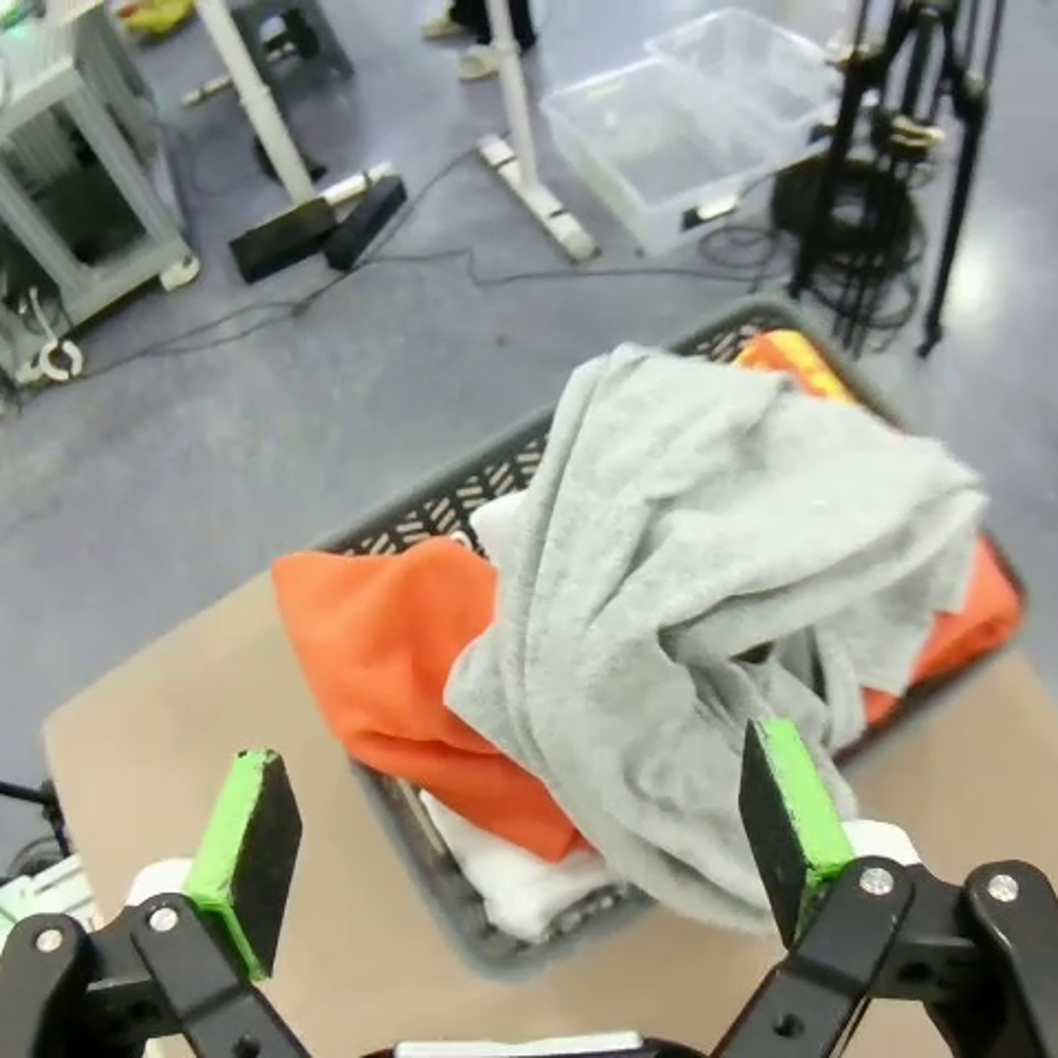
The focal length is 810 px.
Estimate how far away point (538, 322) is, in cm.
167.0
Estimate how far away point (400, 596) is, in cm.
33.5
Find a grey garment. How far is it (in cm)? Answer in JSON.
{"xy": [737, 545], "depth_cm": 21.5}
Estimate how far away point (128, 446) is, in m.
1.69
